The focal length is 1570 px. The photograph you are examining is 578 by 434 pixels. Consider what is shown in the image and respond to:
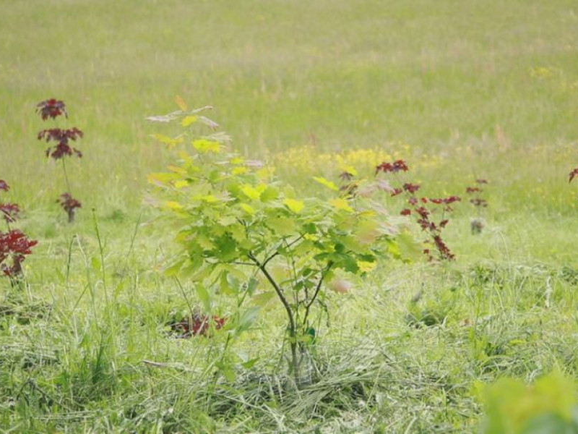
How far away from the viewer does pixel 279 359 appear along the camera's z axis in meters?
6.38

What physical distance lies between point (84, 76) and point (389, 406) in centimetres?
3122

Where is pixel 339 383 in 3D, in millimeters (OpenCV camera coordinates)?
(201, 667, 6284)

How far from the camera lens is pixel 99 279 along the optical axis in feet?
35.9

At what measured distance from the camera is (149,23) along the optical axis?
49279mm

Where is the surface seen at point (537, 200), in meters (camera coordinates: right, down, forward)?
(2.97, -0.19, 18.70)

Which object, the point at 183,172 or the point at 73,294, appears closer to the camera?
the point at 183,172

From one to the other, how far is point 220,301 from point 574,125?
1904 cm

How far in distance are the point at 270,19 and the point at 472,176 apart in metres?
30.4

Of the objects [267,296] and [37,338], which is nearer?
[267,296]

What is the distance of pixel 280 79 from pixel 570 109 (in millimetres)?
8246

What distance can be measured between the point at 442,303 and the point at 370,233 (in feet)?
12.3

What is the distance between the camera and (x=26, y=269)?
12.8 metres

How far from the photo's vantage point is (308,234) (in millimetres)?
6015

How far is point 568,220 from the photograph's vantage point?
1695 centimetres

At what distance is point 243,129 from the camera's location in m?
28.6

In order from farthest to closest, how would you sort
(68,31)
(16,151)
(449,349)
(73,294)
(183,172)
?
(68,31) → (16,151) → (73,294) → (449,349) → (183,172)

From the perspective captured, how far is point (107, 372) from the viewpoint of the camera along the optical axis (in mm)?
6564

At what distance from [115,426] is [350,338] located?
6.01 ft

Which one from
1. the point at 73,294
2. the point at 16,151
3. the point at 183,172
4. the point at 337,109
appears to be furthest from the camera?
the point at 337,109

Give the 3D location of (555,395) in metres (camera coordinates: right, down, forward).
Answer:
(0.15, 0.10, 0.87)

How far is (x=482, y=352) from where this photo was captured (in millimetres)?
6807
